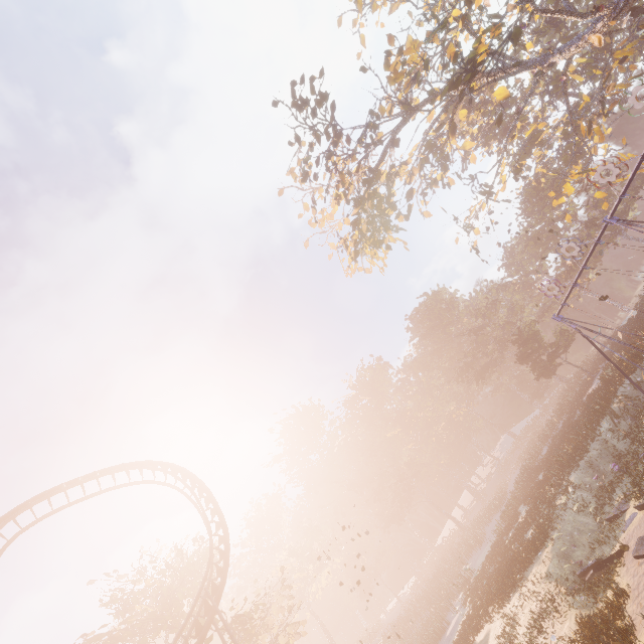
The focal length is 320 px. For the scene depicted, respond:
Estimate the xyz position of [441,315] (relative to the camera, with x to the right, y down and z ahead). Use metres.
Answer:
(21.21, -1.16, 57.28)

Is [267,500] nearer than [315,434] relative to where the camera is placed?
Yes

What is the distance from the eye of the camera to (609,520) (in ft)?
47.5

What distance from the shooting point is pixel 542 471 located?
30.2 m

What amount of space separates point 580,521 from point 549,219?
41288mm

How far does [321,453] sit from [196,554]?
4754cm

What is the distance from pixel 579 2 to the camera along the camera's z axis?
30.9 metres

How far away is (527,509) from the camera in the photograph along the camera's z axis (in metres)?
27.4

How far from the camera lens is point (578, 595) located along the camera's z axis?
12602mm

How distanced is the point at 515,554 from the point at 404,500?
35850 millimetres

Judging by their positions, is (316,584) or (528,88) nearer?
(528,88)

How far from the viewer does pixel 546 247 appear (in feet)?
162

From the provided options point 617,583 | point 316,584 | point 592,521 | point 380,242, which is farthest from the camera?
point 316,584

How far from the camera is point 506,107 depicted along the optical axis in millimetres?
41188

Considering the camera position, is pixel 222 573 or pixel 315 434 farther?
pixel 315 434

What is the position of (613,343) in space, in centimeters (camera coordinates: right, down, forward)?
(3192, 237, 3528)

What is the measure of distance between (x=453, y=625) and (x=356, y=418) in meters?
45.1

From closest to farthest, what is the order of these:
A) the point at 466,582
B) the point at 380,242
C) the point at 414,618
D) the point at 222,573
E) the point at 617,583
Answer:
1. the point at 617,583
2. the point at 222,573
3. the point at 380,242
4. the point at 466,582
5. the point at 414,618

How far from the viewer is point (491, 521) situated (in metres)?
45.1

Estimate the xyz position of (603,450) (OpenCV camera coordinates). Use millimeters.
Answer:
(16923, 7720, 19375)

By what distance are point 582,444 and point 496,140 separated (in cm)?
3815

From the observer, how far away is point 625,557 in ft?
39.1

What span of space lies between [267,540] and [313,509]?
10728mm
